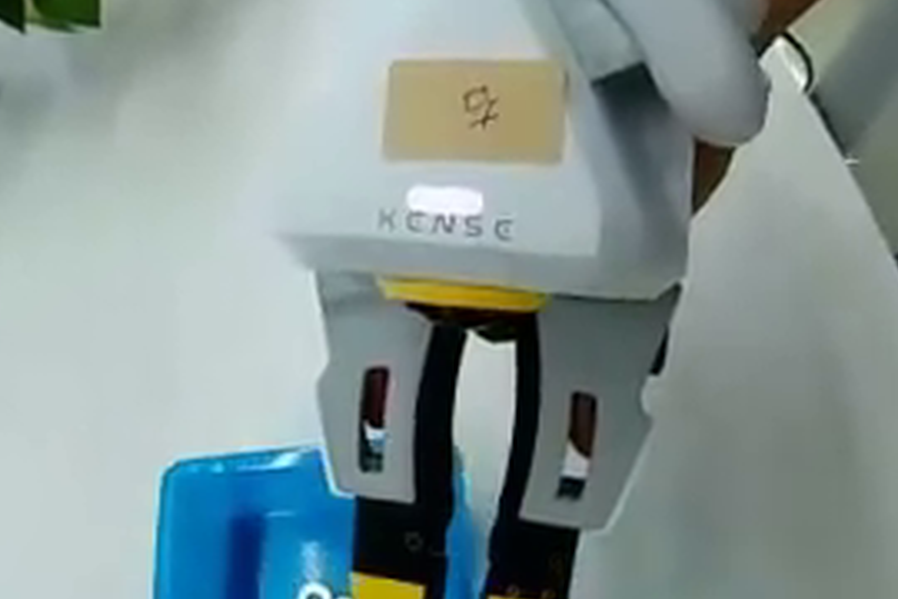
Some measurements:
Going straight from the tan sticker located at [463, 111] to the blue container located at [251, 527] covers 10.0 inches.
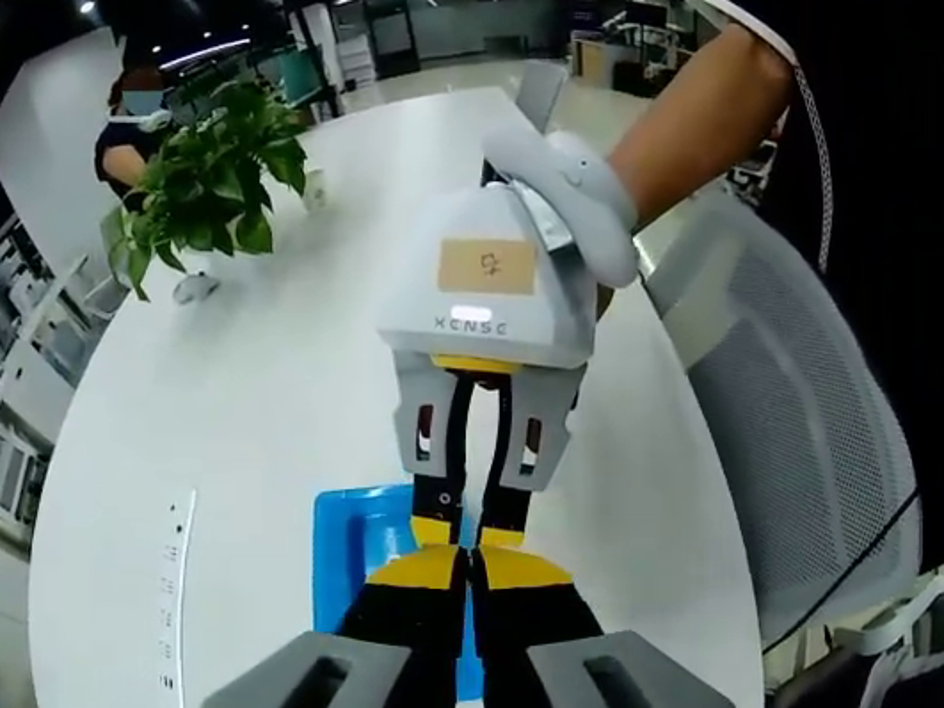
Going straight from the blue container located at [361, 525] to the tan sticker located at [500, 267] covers 11.3 inches.
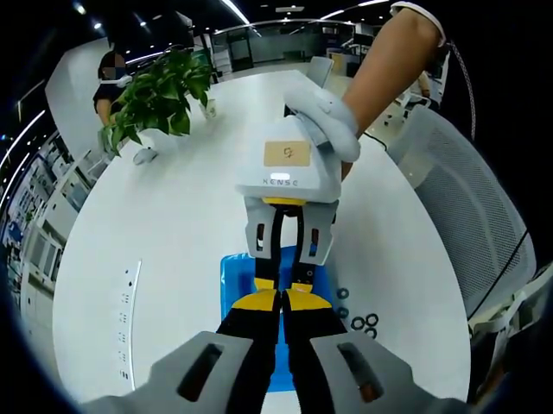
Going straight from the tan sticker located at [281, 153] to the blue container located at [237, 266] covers 6.9 inches.
